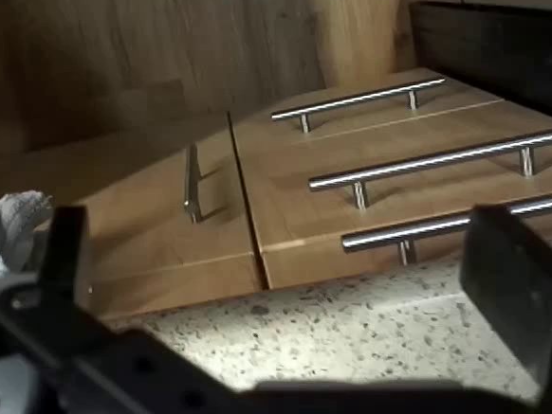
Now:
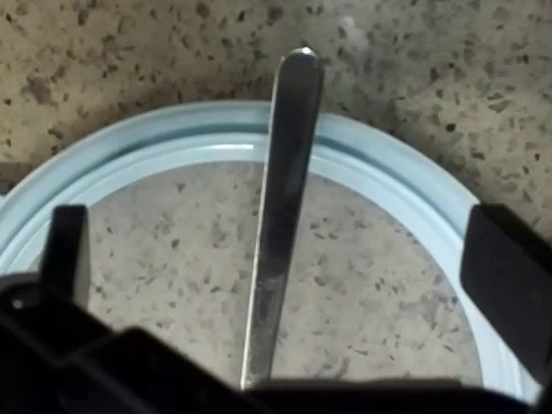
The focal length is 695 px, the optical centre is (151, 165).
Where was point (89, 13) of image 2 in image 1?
hidden
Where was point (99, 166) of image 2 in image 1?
out of view
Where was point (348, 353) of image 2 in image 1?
out of view
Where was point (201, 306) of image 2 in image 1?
out of view
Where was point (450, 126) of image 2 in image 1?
out of view
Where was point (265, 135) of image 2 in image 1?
out of view
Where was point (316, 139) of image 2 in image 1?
out of view
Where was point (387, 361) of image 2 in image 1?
out of view
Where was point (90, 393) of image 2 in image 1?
on the gripper
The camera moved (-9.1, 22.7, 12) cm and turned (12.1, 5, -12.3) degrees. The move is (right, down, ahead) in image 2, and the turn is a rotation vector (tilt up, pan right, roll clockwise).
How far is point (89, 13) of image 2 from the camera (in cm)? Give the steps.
Match in image 1: hidden, so can't triangulate
Estimated depth ≈ 21.1 cm
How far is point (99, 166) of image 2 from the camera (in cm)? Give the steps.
Match in image 1: out of view, so can't triangulate
Estimated depth ≈ 20.2 cm
